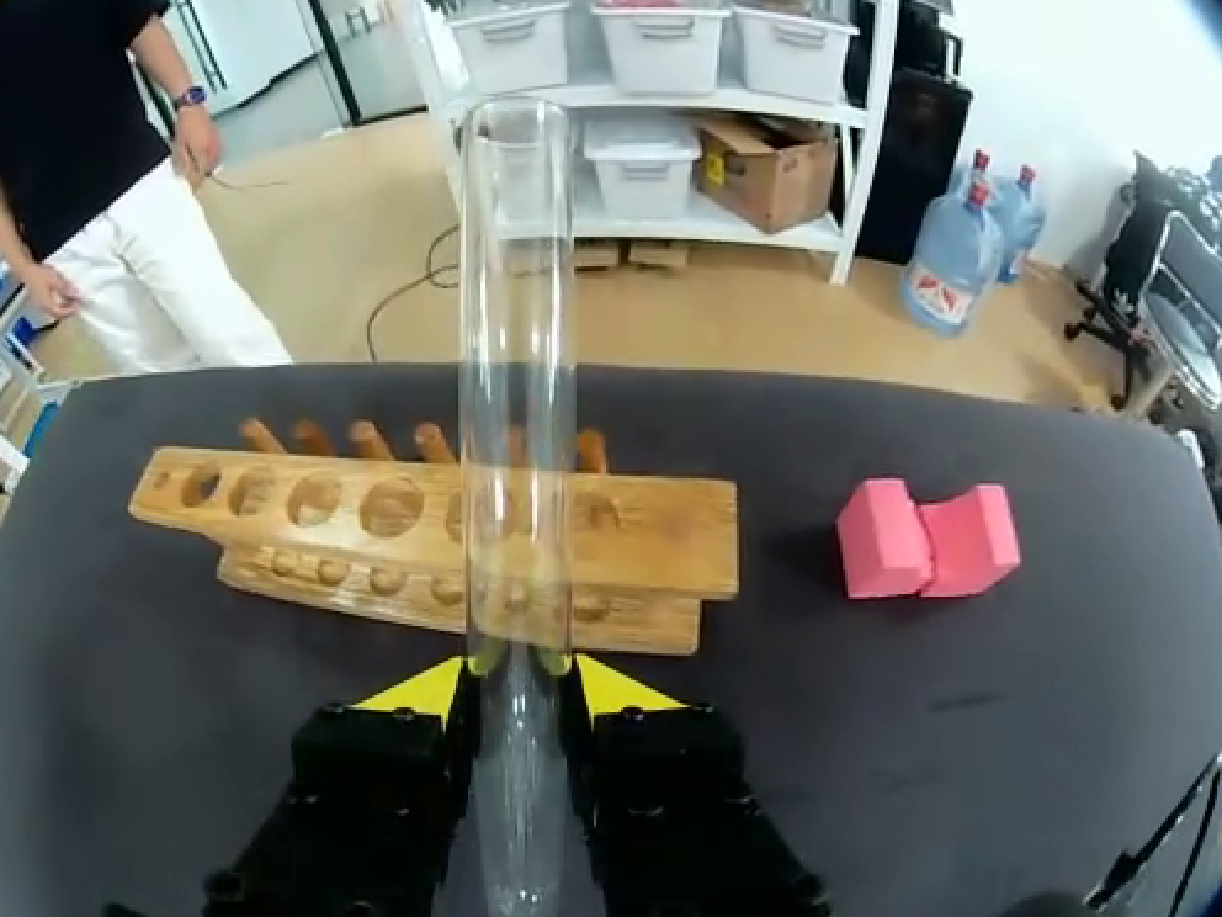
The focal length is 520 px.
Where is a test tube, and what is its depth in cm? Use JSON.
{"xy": [521, 380], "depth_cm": 9.3}
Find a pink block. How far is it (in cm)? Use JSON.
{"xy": [888, 558], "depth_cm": 17.4}
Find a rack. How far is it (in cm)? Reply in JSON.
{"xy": [718, 225], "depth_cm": 129.3}
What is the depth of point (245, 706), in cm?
21.1
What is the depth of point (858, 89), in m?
0.910
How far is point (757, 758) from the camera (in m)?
0.174
